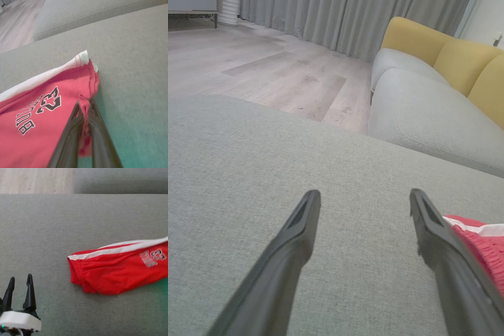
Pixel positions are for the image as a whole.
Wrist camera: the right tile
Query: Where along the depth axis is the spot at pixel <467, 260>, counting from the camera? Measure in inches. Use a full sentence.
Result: The spot at pixel <467, 260> sits 2.5in from the camera.
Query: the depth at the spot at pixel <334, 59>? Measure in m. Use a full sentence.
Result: Along the camera's viewing axis, the spot at pixel <334, 59> is 2.927m out.
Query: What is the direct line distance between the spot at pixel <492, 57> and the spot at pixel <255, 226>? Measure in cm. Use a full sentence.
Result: A string stretched from the spot at pixel <492, 57> to the spot at pixel <255, 226> would measure 179.0cm.
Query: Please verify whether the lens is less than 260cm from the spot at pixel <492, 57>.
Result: yes
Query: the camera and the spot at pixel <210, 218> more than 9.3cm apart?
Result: yes
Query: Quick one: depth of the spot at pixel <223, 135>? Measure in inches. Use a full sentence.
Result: Measured from the camera, the spot at pixel <223, 135> is 13.3in away.
